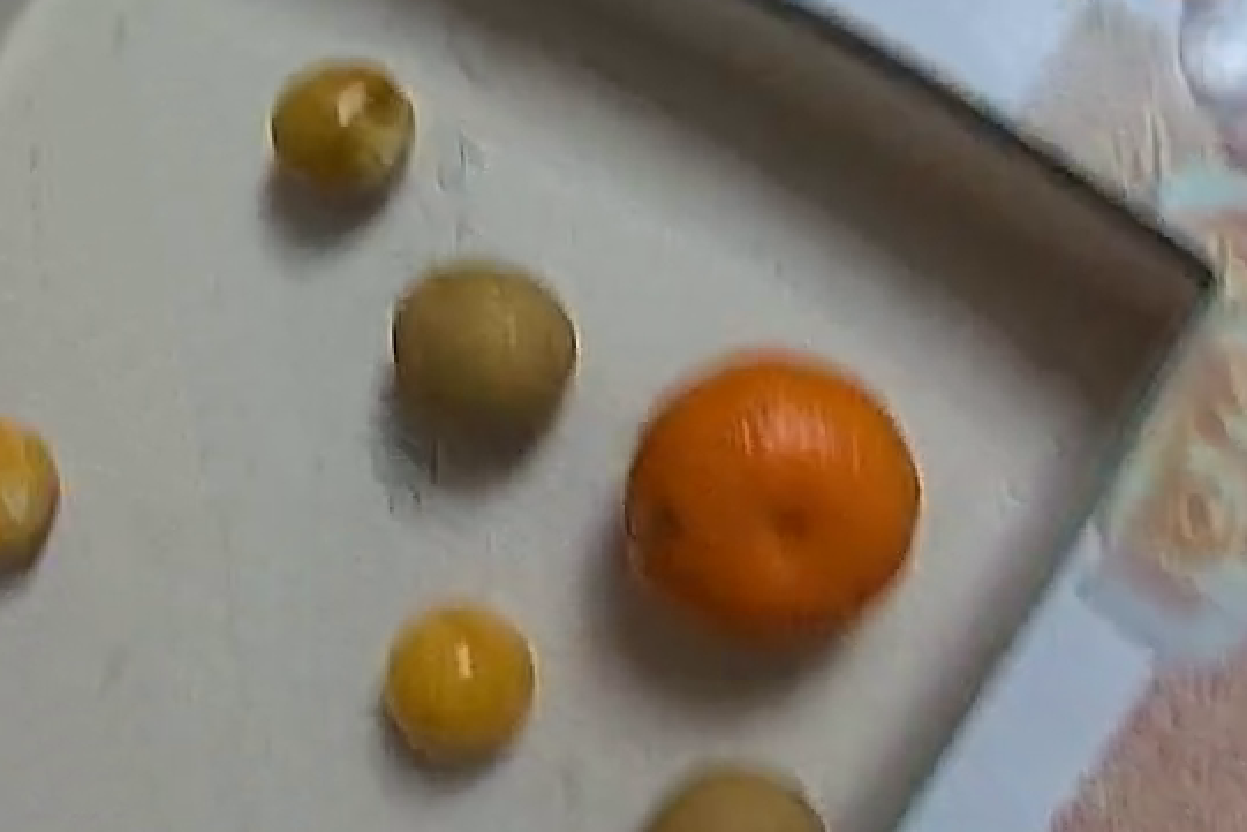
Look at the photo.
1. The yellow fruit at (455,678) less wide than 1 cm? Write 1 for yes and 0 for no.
0
